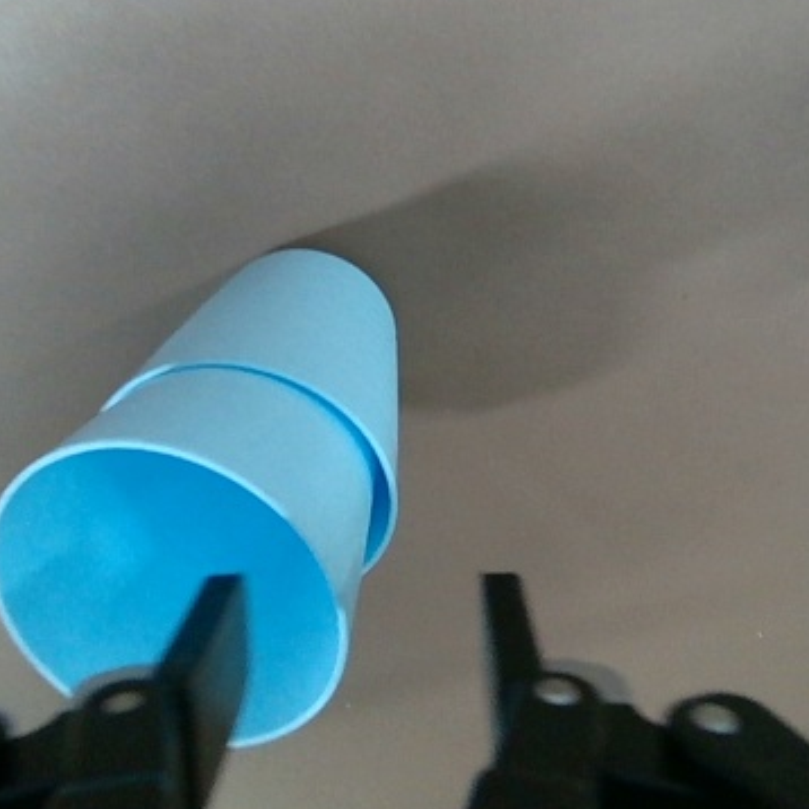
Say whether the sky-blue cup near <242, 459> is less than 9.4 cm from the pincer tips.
Yes
